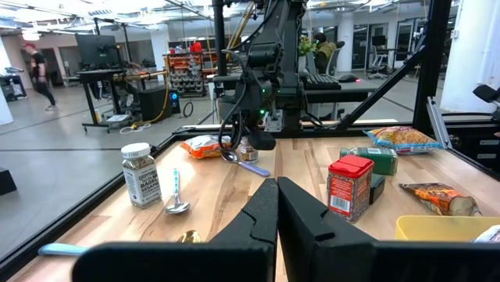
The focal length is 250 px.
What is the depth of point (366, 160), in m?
0.381
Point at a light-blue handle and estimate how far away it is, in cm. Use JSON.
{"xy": [261, 171], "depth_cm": 54.6}
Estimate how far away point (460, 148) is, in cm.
70.2
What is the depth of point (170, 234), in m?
0.375
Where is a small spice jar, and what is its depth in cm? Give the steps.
Pixel: (137, 164)
Edges: (133, 143), (149, 206)
Span in the image = √((149 - 133)² + (206 - 143)²) = 65 px
Physical span ≈ 11.5 cm
Distance = focal length · physical span / span in the image = 250 · 11.5 / 65 = 44.2 cm
